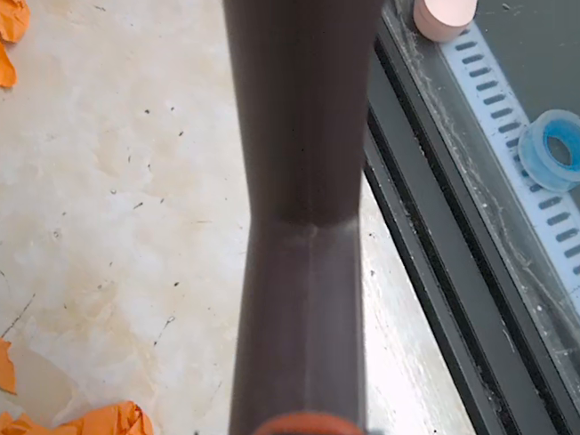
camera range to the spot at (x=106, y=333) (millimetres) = 337
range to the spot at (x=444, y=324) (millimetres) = 373
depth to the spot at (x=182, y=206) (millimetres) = 364
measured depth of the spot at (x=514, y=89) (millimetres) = 430
